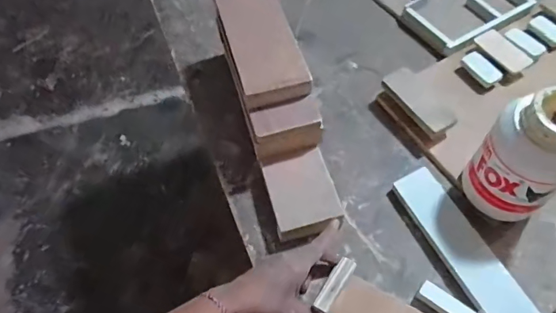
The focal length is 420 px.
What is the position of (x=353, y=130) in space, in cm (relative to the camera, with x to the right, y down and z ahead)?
(10.9, -3.7, 60.1)

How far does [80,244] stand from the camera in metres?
1.564

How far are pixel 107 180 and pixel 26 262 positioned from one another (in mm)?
399

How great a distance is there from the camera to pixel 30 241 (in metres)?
1.567

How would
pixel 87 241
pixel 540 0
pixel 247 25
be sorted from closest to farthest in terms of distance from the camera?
1. pixel 247 25
2. pixel 540 0
3. pixel 87 241

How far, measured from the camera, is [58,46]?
2.190 metres

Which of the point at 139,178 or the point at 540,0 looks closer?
the point at 540,0

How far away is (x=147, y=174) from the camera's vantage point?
5.543ft

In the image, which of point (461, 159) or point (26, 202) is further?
point (26, 202)

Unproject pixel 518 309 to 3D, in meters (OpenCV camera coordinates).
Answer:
(0.257, 0.163, 0.427)

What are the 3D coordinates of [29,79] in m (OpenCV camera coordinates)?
(-1.205, -0.369, 2.080)

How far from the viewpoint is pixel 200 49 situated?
2.348 feet

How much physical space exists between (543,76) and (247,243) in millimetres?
514

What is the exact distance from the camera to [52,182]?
5.560ft

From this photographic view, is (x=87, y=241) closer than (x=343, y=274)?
No

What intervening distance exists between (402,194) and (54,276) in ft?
4.686

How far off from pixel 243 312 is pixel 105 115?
159.1cm

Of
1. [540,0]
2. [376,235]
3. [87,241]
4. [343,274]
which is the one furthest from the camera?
[87,241]

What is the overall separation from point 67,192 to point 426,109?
1.530 m

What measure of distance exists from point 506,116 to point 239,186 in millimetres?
333

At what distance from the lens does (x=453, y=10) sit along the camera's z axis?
720 millimetres

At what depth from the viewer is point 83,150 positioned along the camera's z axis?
1.750m

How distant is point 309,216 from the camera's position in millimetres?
497
